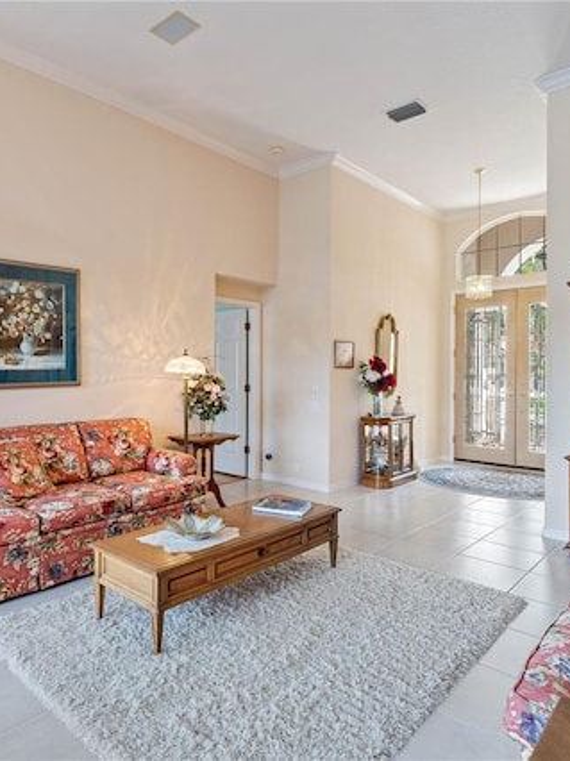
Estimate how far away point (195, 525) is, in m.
2.876
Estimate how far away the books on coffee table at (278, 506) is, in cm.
347.3
